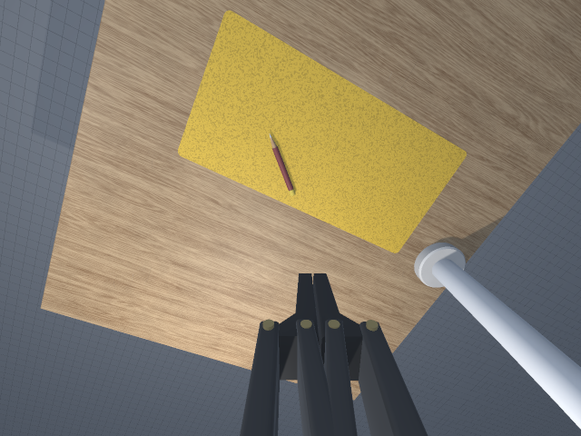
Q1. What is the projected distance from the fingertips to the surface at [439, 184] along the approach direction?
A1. Depth-wise, along the approach, the surface at [439, 184] lies in front of the fingers by 320 mm.

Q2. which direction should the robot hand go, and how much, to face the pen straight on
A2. The end effector points straight at the pen after shifting 29 mm to the left and 32 mm up.

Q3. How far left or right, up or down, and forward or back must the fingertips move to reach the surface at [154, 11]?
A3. For the jaws to reach the surface at [154, 11], they need to travel 194 mm to the left, 235 mm up and 276 mm forward.

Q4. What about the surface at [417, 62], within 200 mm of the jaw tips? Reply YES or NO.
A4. NO

